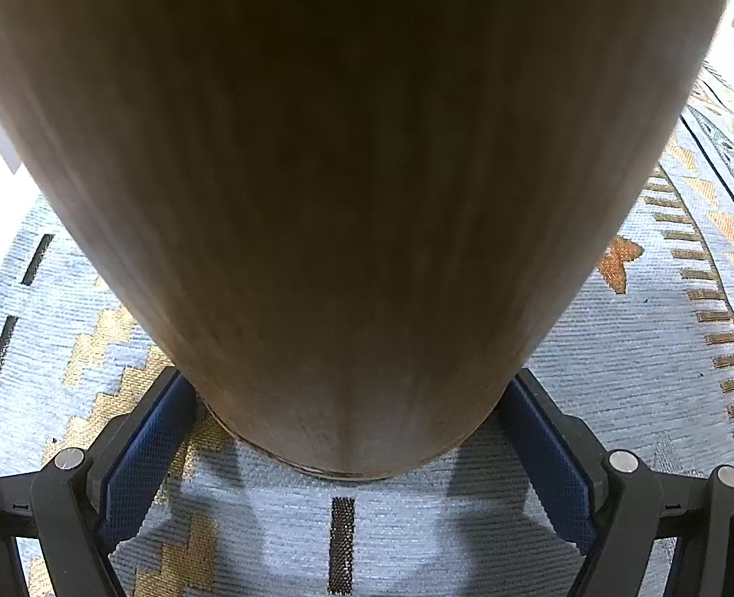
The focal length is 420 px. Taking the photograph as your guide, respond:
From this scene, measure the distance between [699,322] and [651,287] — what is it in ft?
0.101

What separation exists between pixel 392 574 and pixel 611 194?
0.352 ft

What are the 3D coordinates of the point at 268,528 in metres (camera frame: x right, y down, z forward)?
(-0.026, 0.066, 0.105)

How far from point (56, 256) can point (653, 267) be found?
0.857ft

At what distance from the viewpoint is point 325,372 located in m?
0.062

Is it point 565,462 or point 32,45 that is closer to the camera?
point 32,45

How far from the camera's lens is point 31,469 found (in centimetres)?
10.0

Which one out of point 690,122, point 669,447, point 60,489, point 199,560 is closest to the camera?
point 60,489

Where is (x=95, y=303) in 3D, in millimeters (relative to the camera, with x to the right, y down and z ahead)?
(-100, 4, 134)

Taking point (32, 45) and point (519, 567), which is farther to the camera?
point (519, 567)

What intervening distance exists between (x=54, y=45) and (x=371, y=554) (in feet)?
0.416

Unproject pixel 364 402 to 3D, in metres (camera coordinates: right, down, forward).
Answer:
(0.000, 0.017, 0.068)

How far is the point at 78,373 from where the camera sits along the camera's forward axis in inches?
4.72

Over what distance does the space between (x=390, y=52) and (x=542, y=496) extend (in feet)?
0.333

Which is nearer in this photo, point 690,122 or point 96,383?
point 96,383

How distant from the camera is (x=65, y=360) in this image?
0.399 ft

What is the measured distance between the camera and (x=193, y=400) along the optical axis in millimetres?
114

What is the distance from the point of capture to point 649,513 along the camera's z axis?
2.39 inches

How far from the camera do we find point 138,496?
0.079 meters

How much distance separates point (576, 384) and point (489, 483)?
4.7 cm

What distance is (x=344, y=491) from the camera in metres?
0.111

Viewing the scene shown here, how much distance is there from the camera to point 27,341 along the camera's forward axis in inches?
4.83

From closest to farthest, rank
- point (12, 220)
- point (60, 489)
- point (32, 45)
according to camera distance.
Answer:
point (32, 45), point (60, 489), point (12, 220)
